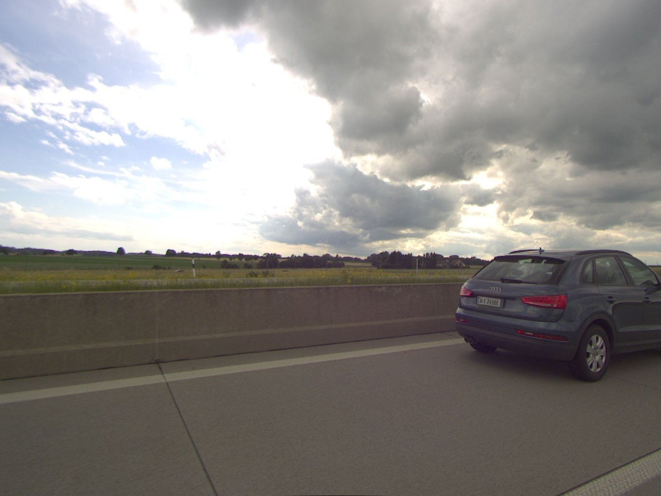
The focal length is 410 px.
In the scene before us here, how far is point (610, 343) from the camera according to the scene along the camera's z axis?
201 inches

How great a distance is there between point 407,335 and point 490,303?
3.27 feet

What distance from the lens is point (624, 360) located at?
572cm

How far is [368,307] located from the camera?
3711 mm

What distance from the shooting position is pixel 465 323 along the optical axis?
3831mm

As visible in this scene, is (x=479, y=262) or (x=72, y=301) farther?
(x=72, y=301)

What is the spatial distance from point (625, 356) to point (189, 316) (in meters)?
6.29

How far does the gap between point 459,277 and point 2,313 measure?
5105mm

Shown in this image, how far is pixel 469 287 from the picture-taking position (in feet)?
13.0

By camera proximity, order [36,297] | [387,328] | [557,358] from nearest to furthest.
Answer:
[387,328]
[557,358]
[36,297]

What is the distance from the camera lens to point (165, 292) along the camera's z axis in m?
5.59

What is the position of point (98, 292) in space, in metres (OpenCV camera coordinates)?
(-2.94, 0.55, 5.22)

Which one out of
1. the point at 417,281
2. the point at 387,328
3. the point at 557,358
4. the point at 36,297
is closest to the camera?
the point at 387,328

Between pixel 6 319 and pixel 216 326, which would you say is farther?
pixel 216 326

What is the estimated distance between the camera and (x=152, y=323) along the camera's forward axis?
5.48 m

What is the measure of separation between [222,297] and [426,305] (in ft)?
11.0

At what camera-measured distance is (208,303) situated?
5.85 m

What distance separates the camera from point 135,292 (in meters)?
5.44

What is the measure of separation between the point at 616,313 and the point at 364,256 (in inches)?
134

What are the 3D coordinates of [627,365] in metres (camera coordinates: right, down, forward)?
(4.03, 1.53, 5.41)

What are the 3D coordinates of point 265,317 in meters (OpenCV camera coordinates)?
(-0.99, 1.02, 6.20)

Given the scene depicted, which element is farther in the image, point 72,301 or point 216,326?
point 216,326

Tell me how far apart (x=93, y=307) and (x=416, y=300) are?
4.08m
